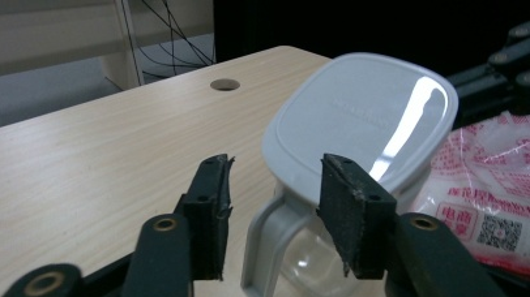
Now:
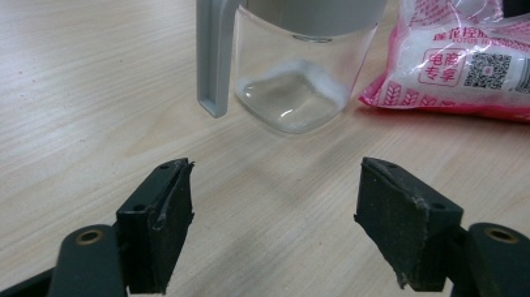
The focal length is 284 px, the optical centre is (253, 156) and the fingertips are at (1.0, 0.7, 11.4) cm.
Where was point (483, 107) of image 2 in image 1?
[500, 264]
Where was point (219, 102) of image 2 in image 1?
[267, 296]
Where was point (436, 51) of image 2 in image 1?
[449, 205]
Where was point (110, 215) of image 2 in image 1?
out of view
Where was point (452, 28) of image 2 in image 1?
[464, 186]
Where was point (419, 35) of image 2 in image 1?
[437, 184]
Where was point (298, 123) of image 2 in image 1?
[331, 289]
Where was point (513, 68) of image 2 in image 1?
[525, 235]
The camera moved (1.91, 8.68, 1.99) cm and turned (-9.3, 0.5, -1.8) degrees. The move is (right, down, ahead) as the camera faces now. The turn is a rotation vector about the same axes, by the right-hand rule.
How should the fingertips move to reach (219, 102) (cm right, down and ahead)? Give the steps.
Same point in image 1: (267, 296)
Lens distortion: small
Without the rotation = (267, 296) rotated by (9.3, -0.5, 1.8) degrees = (260, 243)
Parallax in y = 243 - 102 = 141 px
Pixels from centre = 243 - 156 = 87 px
Depth = (focal length × move down - pixels from centre × move ahead) / parallax = (284 × 8.68 - 87 × 1.99) / 141 = (2465.12 - 173.13) / 141 = 2291.99 / 141 = 16.3 cm
Right of the camera = (x - centre x) × depth / focal length = (219 - 253) × 16.3 / 284 = -2.0 cm
Down from the camera = (y - centre y) × depth / focal length = (102 - 156) × 16.3 / 284 = -3.1 cm
From the fingertips = (right, down, depth) - fingertips = (-2.0, -3.1, 16.3) - (1.0, 0.7, 11.4) = (-3.0, -3.8, 4.9) cm
Between the fingers? no
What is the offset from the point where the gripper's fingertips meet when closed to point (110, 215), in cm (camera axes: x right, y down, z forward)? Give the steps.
Same point in image 1: out of view, so can't triangulate
Estimated depth ≈ 13.9 cm
Right of the camera = (x - centre x) × depth / focal length = (110 - 253) × 13.9 / 284 = -7.0 cm
Down from the camera = (y - centre y) × depth / focal length = (215 - 156) × 13.9 / 284 = 2.9 cm
From the fingertips = (right, down, depth) - fingertips = (-7.0, 2.9, 13.9) - (1.0, 0.7, 11.4) = (-8.0, 2.2, 2.5) cm
Between the fingers? no
